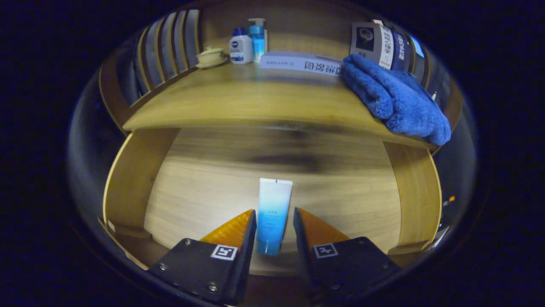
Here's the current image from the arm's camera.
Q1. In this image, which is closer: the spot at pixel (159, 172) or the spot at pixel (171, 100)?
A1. spot at pixel (171, 100)

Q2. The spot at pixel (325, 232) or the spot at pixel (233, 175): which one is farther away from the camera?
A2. spot at pixel (233, 175)

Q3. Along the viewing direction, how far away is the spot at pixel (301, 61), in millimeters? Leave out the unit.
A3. 194

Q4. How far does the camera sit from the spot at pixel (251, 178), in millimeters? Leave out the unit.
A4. 215

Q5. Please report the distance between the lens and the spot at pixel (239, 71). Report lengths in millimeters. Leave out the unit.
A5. 208

